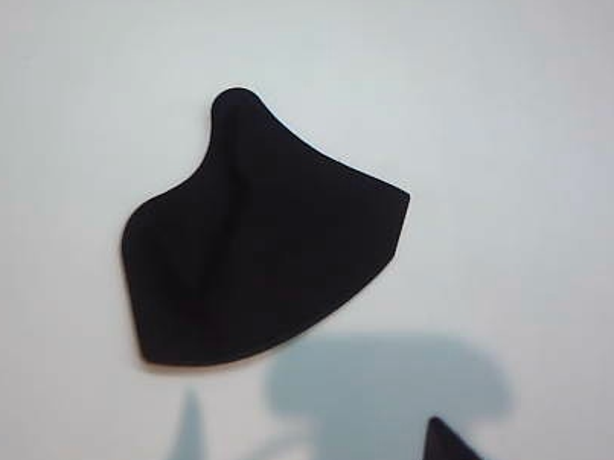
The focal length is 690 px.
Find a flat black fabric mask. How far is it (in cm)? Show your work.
Location: (258, 233)
Edge pixels: (168, 367), (321, 154)
Size in the image = sqrt((321 - 168)**2 + (367 - 154)**2) = 262 px
Physical size ~ 11.5 cm
Depth = focal length * physical size / size in the image = 690 * 11.5 / 262 = 30.3 cm
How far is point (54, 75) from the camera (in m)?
0.36
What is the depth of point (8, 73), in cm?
36.5
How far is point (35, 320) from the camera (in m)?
0.30
